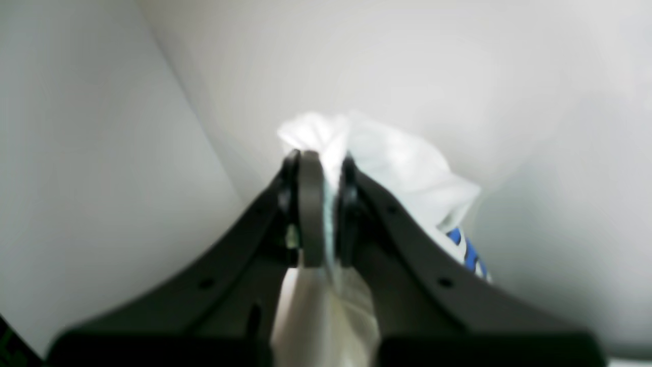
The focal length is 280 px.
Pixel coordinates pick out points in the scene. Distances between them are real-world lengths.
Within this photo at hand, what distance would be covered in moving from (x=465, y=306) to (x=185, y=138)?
31.22 inches

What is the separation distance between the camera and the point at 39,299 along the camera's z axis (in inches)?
21.20

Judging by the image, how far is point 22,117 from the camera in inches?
19.55

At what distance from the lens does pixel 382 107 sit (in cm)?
51.3

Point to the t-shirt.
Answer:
[402,168]

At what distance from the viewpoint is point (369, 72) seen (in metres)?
0.50

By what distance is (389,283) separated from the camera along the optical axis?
75 mm

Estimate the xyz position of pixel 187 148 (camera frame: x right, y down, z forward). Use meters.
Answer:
(-0.366, -0.093, 0.732)

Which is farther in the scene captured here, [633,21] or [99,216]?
[99,216]

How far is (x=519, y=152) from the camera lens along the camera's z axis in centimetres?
44.1

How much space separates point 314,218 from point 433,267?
0.04 metres

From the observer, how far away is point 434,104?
1.546ft

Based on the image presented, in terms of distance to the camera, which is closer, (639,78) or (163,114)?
(639,78)

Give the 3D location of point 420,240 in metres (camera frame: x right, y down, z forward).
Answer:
(0.025, 0.015, 0.073)

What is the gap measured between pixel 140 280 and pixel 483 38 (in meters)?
0.86

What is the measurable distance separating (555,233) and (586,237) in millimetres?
40

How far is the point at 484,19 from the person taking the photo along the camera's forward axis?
40.1cm
